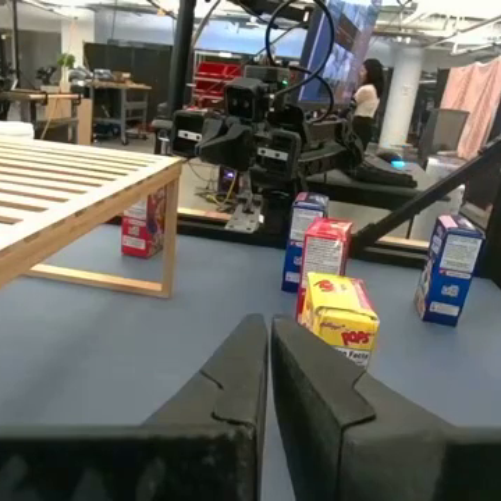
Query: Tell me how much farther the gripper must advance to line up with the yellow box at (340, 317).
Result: About 5.9 inches
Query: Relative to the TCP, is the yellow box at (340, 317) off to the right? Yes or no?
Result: Yes
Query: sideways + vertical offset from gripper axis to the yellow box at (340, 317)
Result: Right 2.3 inches / down 3.0 inches
